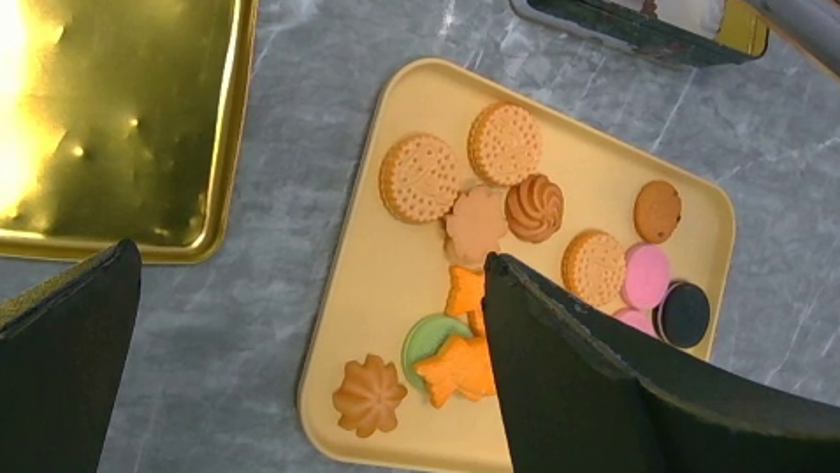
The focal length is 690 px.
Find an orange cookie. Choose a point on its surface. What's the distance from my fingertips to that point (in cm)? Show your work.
Where the fingertips would meet: pixel (309, 264), depth ≈ 14.9 cm
Orange cookie: pixel (505, 138), depth ≈ 39.7 cm
Forward = object depth - fingertip depth = 39.7 - 14.9 = 24.8 cm
Right of the fingertips ≈ 10.3 cm
Down from the fingertips ≈ -4.3 cm
Straight-line distance = sqrt(forward^2 + right^2 + down^2) = sqrt(24.8^2 + 10.3^2 + (-4.3)^2) = 27.2 cm
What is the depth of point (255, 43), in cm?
34.3
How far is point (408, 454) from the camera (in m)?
0.386
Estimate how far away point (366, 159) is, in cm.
35.9
